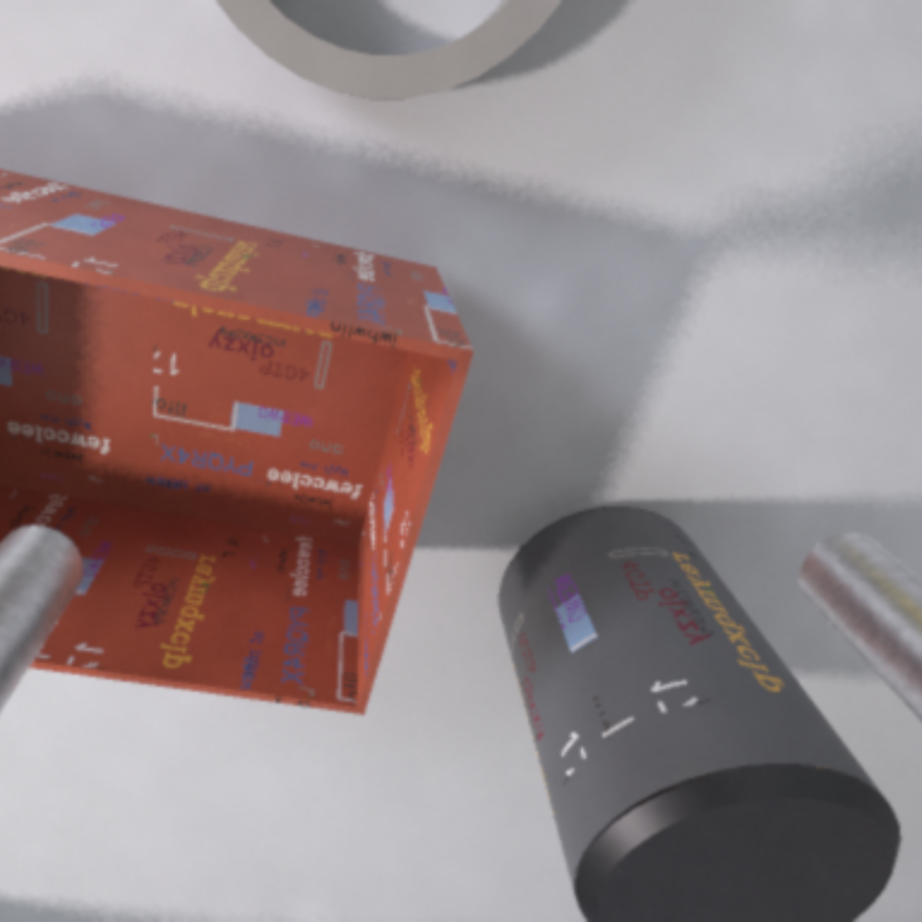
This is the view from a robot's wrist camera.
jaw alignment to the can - Right by 6.0 centimetres, down by 7.5 centimetres
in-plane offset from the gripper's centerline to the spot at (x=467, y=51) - Right by 1.3 centimetres, up by 6.1 centimetres
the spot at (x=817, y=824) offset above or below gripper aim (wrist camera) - Down by 8.5 centimetres
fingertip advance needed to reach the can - 3.7 centimetres
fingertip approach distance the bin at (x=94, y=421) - 12.8 centimetres
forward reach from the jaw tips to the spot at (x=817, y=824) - 2.3 centimetres
